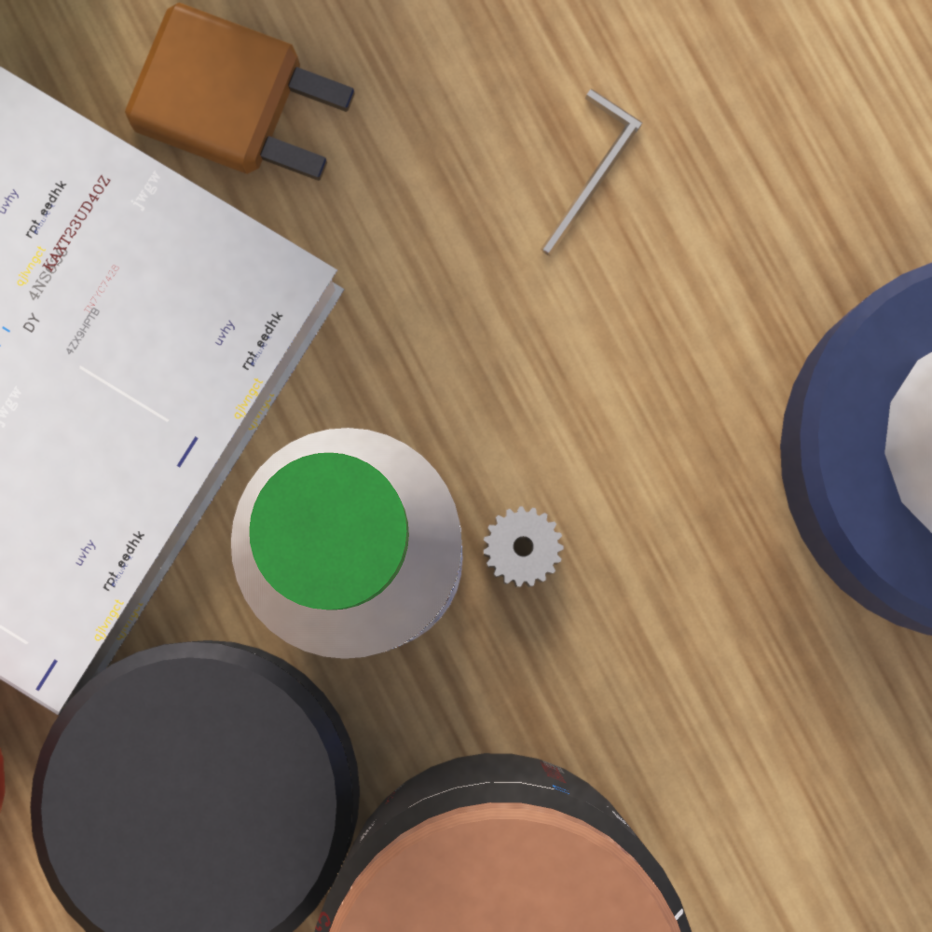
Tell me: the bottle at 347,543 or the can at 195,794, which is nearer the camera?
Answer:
bottle
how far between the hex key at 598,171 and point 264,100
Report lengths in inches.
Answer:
3.9
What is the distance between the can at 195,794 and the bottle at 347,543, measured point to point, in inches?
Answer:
5.5
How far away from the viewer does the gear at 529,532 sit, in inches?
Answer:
17.2
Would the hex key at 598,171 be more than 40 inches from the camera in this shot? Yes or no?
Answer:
No.
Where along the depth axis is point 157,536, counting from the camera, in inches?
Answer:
16.8
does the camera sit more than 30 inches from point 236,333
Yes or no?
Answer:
No.
